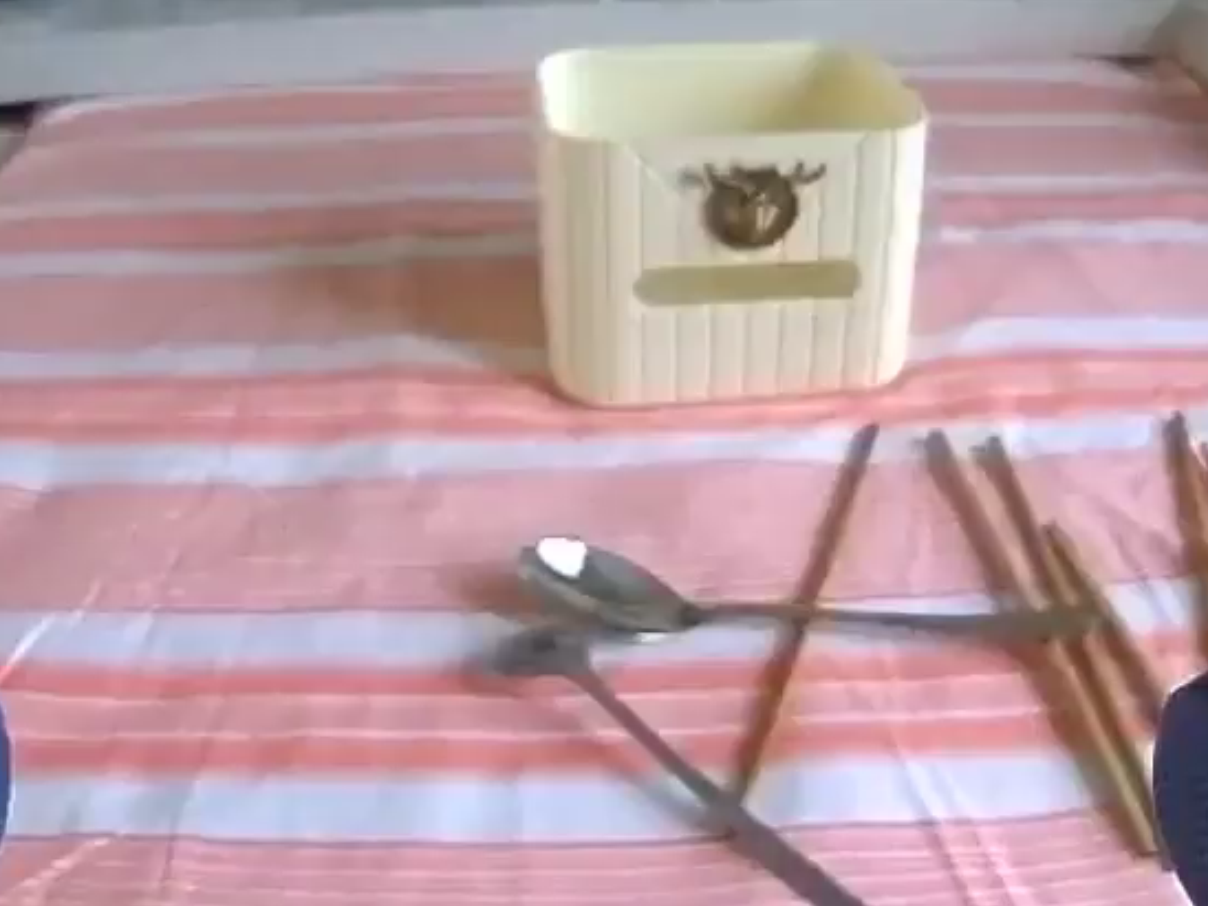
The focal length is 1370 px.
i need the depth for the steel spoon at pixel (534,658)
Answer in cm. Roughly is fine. 45 centimetres or so.
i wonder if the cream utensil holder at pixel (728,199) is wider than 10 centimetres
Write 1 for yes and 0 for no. 1
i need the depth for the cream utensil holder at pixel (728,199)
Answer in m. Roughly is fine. 0.55 metres.
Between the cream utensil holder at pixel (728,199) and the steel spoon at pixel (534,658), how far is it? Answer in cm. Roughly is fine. Just about 20 centimetres.
